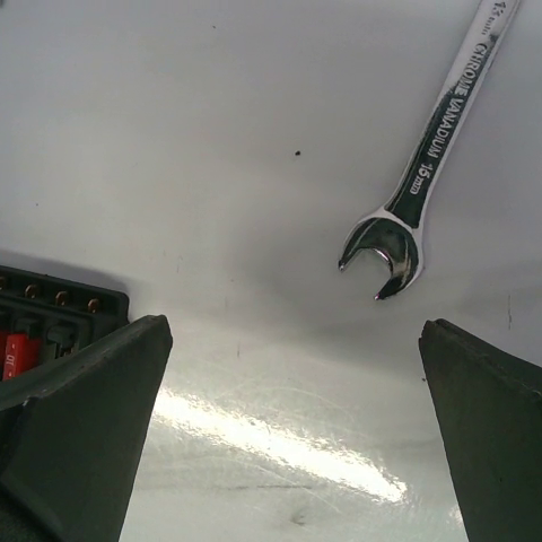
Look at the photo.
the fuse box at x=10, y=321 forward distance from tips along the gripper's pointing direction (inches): 0.8
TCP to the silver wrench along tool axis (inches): 1.6
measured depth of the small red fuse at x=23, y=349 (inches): 7.0
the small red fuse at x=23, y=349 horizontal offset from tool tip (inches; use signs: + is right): -4.2
